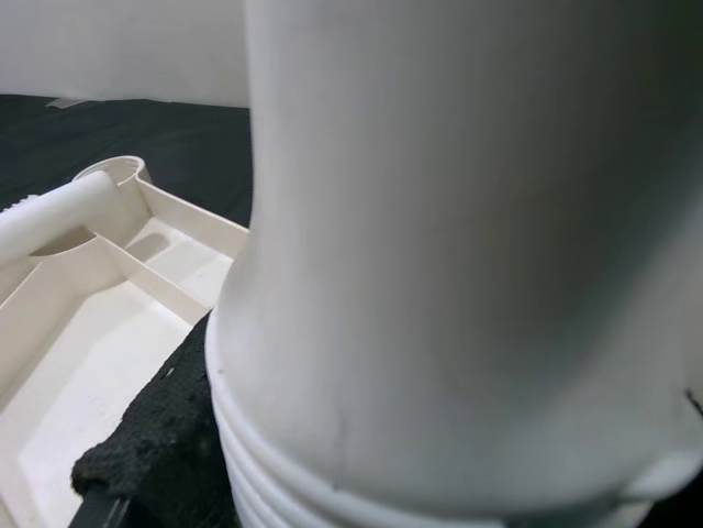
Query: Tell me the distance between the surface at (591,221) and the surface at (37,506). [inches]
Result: 9.6 in
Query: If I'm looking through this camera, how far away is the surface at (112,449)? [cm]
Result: 5.7 cm
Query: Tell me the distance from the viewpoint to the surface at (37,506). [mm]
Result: 192 mm
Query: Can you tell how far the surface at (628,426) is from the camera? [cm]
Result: 5.6 cm
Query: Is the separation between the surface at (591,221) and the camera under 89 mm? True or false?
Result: true
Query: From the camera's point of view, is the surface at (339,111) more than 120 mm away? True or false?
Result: false
